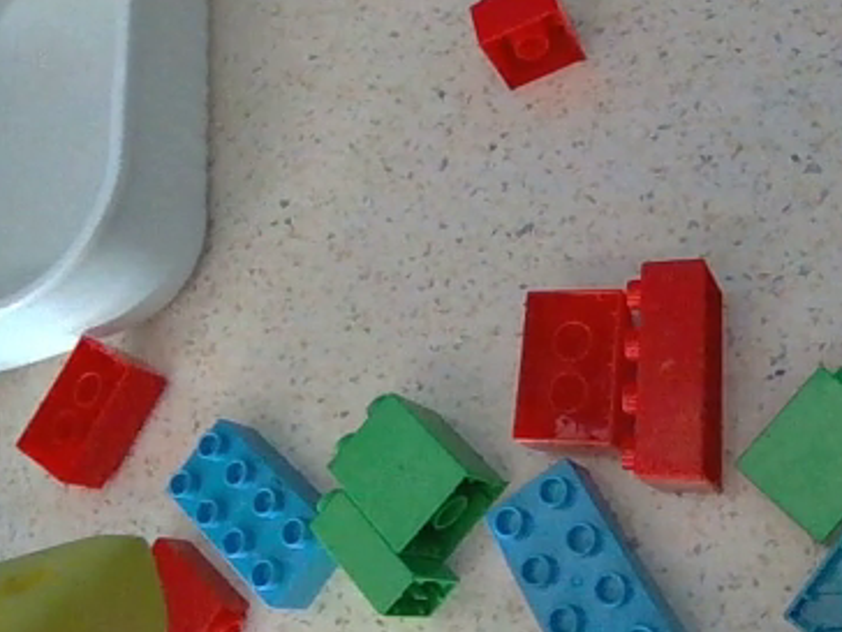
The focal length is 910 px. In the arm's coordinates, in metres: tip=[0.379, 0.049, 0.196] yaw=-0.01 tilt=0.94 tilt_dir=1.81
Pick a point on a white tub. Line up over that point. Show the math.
White tub: pixel (10, 211)
Where the gripper would land: (778, 630)
Error right in the image ~ -0.329 m
Error up in the image ~ 0.185 m
Image right, in the arm's axes = (cos(yaw), sin(yaw)) = (cos(-0.01), sin(-0.01)) = (1.000, -0.010)
Image up, in the arm's axes = (-sin(yaw), cos(yaw)) = (0.010, 1.000)
Move = error right * image right + error up * image up = -0.329 * (1.000, -0.010) + 0.185 * (0.010, 1.000) = (-0.327, 0.188) m
New position = tip + move = (0.379, 0.049) + (-0.327, 0.188) = (0.052, 0.237) m
Distance to move = sqrt((-0.327)**2 + 0.188**2) = 0.377 m
Lined up to begin with (within 0.02 m)? 0.377 >= 0.02, so no
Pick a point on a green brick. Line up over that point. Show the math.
Green brick: pixel (829, 447)
Where the gripper would land: (778, 630)
Error right in the image ~ 0.021 m
Error up in the image ~ 0.046 m
Image right, in the arm's axes = (cos(yaw), sin(yaw)) = (cos(-0.01), sin(-0.01)) = (1.000, -0.010)
Image up, in the arm's axes = (-sin(yaw), cos(yaw)) = (0.010, 1.000)
Move = error right * image right + error up * image up = 0.021 * (1.000, -0.010) + 0.046 * (0.010, 1.000) = (0.021, 0.046) m
New position = tip + move = (0.379, 0.049) + (0.021, 0.046) = (0.400, 0.095) m
Distance to move = sqrt(0.021**2 + 0.046**2) = 0.051 m
Lined up to begin with (within 0.02 m)? 0.051 >= 0.02, so no
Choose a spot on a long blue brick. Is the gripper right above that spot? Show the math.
Long blue brick: pixel (241, 494)
Where the gripper would land: (778, 630)
Error right in the image ~ -0.170 m
Error up in the image ~ 0.045 m
Image right, in the arm's axes = (cos(yaw), sin(yaw)) = (cos(-0.01), sin(-0.01)) = (1.000, -0.010)
Image up, in the arm's axes = (-sin(yaw), cos(yaw)) = (0.010, 1.000)
Move = error right * image right + error up * image up = -0.170 * (1.000, -0.010) + 0.045 * (0.010, 1.000) = (-0.170, 0.047) m
New position = tip + move = (0.379, 0.049) + (-0.170, 0.047) = (0.209, 0.096) m
Distance to move = sqrt((-0.170)**2 + 0.047**2) = 0.176 m
Lined up (within 0.02 m)? 0.176 >= 0.02, so no
